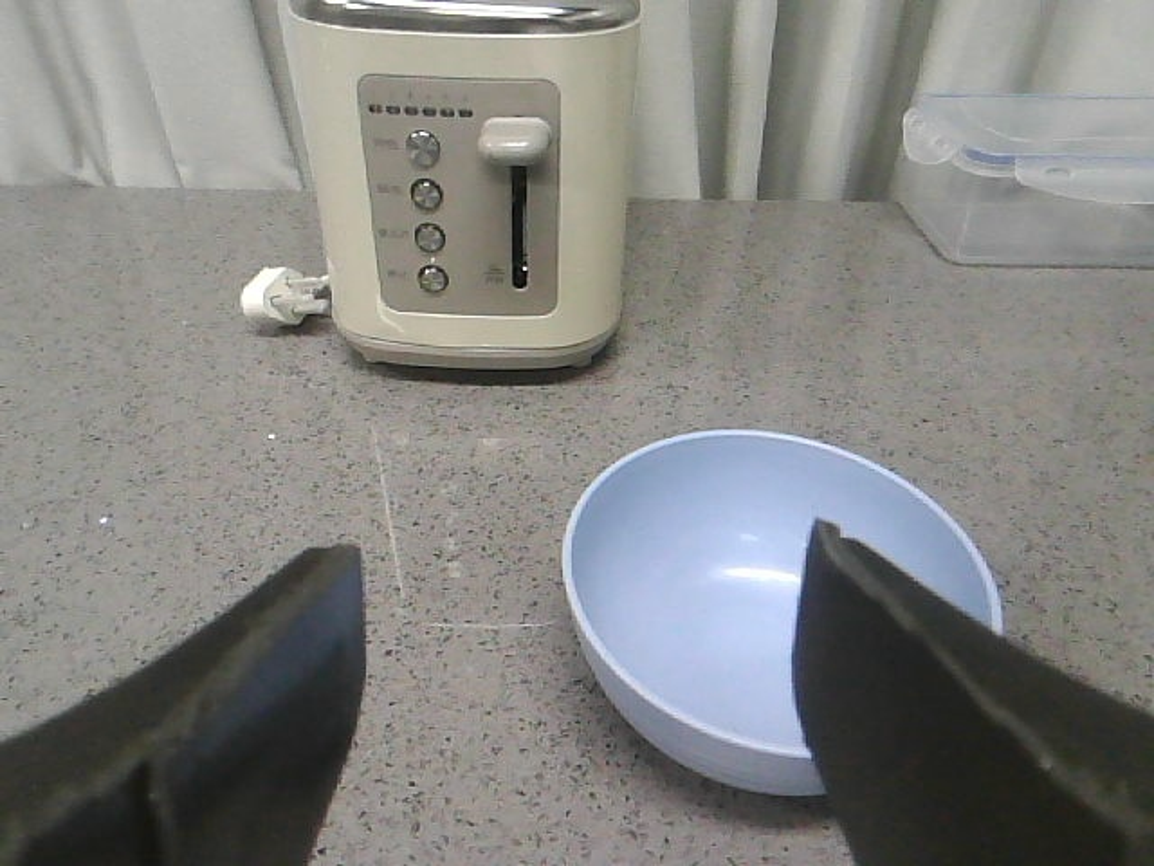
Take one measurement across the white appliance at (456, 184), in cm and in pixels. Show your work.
Real size: about 13.9 cm
Edges: (316, 184), (626, 184)
Size in the image = 626 - 316 = 310 px
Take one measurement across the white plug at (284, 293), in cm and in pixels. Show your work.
Real size: about 3.0 cm
Edges: (284, 267), (284, 323)
Size in the image = 323 - 267 = 56 px
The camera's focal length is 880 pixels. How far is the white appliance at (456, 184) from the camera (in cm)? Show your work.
Distance = focal length * real size / size in the image = 880 * 13.9 / 310 = 39.5 cm
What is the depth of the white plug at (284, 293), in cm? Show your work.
Distance = focal length * real size / size in the image = 880 * 3.0 / 56 = 47.1 cm
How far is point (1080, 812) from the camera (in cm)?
6.2
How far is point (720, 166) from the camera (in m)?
0.655
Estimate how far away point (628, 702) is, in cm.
24.9
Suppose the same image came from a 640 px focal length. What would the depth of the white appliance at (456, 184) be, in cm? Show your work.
Distance = focal length * real size / size in the image = 640 * 13.9 / 310 = 28.7 cm
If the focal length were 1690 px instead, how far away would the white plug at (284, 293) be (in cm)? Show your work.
Distance = focal length * real size / size in the image = 1690 * 3.0 / 56 = 90.5 cm
